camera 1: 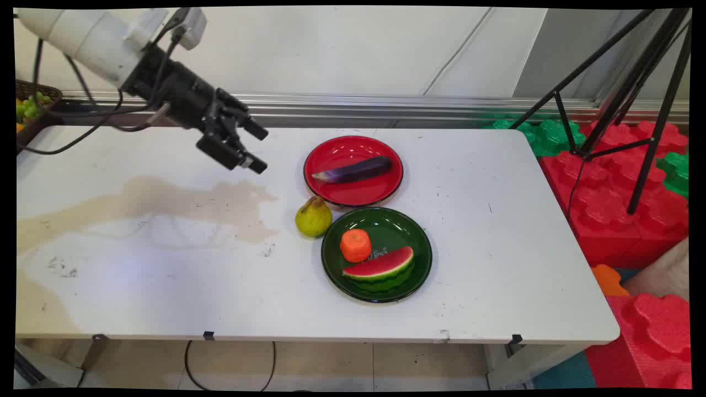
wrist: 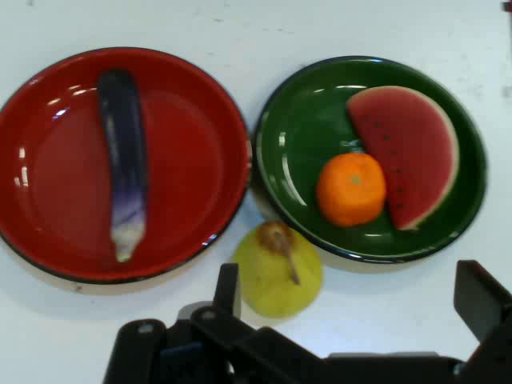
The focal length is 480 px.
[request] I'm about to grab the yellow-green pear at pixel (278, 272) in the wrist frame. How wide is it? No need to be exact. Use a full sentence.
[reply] The breadth of the yellow-green pear at pixel (278, 272) in the wrist frame is about 0.07 metres.
